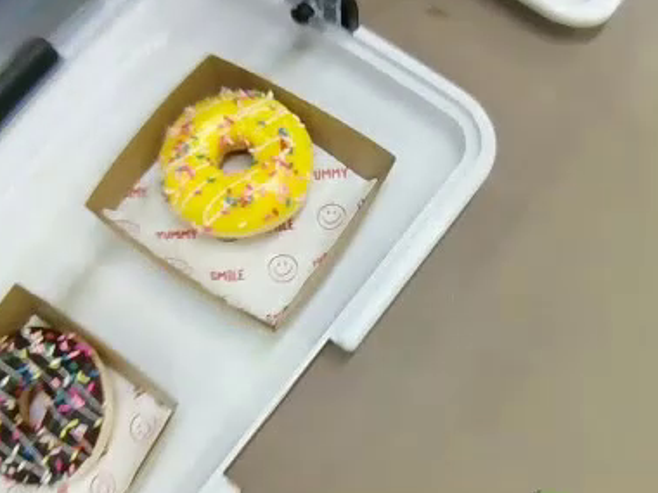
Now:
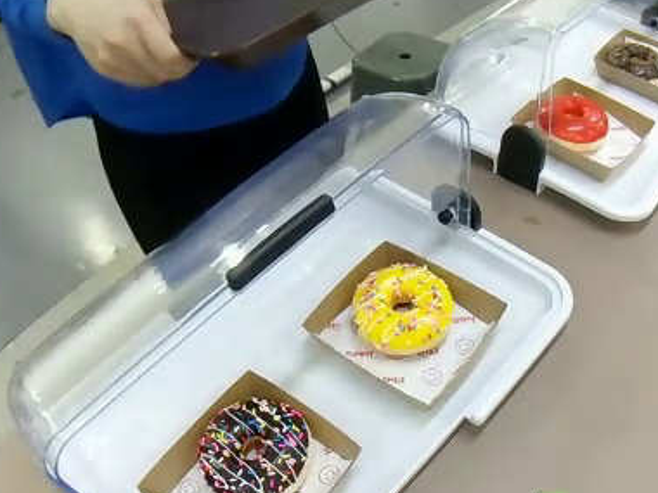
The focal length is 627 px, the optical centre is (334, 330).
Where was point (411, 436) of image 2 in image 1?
[253, 366]
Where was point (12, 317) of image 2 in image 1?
out of view
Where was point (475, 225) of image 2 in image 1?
[349, 24]
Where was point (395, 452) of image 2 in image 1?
[231, 391]
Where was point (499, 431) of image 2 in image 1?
[382, 349]
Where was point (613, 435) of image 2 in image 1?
[546, 352]
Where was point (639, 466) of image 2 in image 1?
[580, 399]
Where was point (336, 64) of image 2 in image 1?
out of view
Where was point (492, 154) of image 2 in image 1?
out of view
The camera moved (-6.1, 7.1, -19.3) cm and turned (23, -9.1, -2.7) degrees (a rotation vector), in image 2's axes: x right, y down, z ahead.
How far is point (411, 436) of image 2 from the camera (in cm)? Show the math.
Same point in image 1: (253, 366)
Lens distortion: small
Corrected for the turn = (253, 366) rotated by (-23, 9.1, 2.7) degrees = (343, 637)
Shift in y = 637 - 436 = 201 px
Pixels from centre = 637 - 330 = 307 px
Depth = (focal length * move down - pixels from centre * move ahead) / shift = (627 * 7.1 - 307 * (-19.3)) / 201 = (4451.7 - (-5925.1)) / 201 = 10376.8 / 201 = 51.6 cm
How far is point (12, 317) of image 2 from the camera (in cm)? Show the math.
Same point in image 1: out of view, so can't triangulate
Depth by eye ≈ 187.9 cm
